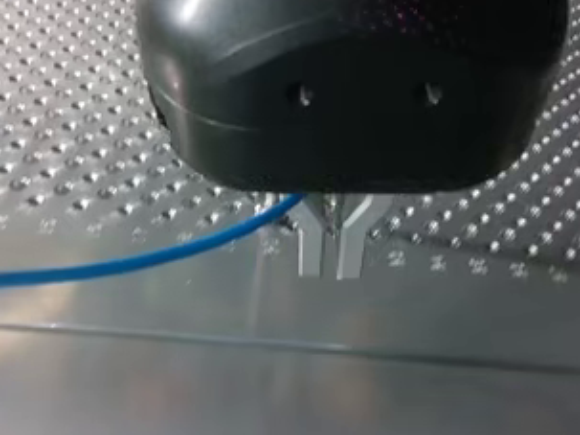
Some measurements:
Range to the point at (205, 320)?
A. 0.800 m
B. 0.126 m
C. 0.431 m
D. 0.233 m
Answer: D. 0.233 m
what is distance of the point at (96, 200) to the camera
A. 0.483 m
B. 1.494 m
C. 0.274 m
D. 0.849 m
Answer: C. 0.274 m
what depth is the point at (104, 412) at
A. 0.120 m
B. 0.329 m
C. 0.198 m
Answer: C. 0.198 m
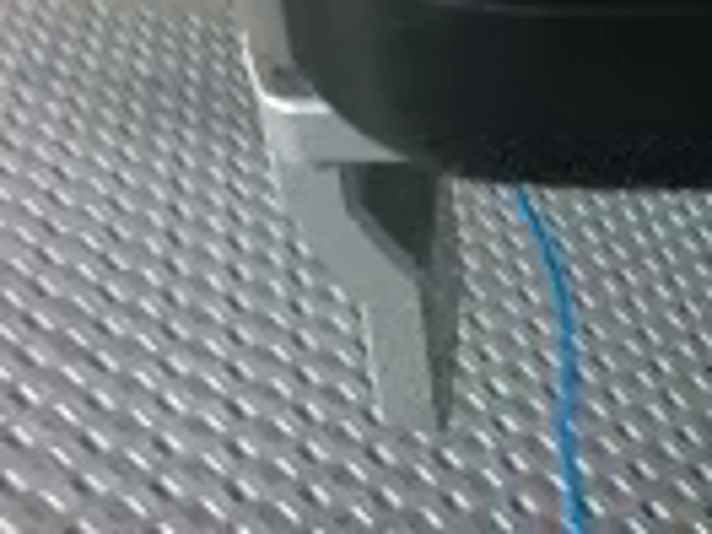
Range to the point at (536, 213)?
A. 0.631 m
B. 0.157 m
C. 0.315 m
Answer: A. 0.631 m
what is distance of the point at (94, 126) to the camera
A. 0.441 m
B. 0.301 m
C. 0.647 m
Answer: C. 0.647 m
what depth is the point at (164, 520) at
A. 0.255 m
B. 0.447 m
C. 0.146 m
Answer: B. 0.447 m
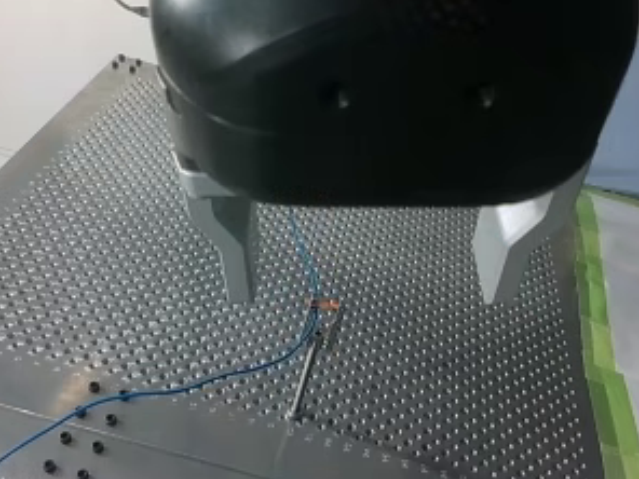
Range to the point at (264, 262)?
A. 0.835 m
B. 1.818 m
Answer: A. 0.835 m
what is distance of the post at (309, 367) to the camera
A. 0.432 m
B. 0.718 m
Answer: B. 0.718 m
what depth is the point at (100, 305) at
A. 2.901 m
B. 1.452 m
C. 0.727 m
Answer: C. 0.727 m
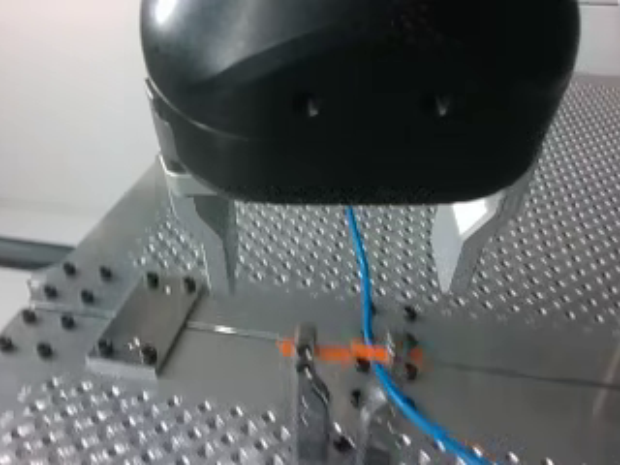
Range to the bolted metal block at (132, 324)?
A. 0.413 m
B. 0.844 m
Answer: A. 0.413 m
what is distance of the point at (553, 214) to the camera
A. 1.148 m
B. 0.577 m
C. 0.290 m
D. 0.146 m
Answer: B. 0.577 m
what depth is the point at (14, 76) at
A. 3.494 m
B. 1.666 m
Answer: B. 1.666 m
